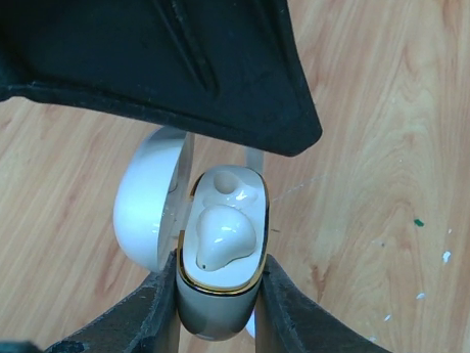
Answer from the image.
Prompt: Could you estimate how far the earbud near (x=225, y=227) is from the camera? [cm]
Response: about 10.7 cm

